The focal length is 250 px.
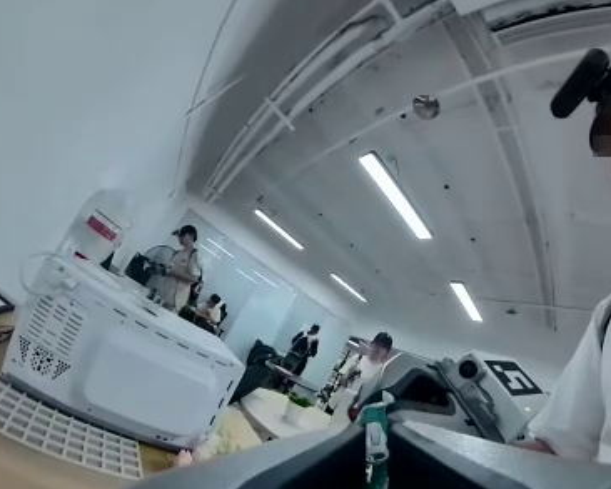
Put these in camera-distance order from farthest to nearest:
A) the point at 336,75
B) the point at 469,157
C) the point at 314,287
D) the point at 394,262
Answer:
1. the point at 314,287
2. the point at 394,262
3. the point at 469,157
4. the point at 336,75

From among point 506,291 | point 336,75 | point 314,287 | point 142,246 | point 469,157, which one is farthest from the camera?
point 314,287

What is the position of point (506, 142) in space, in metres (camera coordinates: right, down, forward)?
(1.731, -1.038, 1.816)

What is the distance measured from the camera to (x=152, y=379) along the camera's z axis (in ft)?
1.39

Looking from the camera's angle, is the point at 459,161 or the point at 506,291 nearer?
the point at 459,161

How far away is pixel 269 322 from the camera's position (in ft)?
17.85

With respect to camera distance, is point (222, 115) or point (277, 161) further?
point (277, 161)

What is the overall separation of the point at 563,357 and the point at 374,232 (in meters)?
4.13

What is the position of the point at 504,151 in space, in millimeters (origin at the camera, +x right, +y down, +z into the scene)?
(1753, -974, 1863)

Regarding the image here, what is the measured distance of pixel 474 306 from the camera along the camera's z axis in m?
3.12

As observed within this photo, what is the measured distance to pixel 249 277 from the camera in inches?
213.16

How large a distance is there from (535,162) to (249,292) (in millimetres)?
5224

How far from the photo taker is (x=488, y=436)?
12.6cm

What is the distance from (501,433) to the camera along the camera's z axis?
12.7 centimetres

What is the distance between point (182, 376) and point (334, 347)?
561.3 cm

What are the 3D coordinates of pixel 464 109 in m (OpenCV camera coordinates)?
(1.394, -1.362, 2.006)

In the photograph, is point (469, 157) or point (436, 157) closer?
point (469, 157)

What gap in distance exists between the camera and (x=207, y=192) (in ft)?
15.85

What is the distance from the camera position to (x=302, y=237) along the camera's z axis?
588.9cm

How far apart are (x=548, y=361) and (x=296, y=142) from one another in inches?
216.01

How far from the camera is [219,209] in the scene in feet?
17.29

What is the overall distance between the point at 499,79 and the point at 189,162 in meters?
3.59

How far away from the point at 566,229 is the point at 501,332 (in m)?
2.58
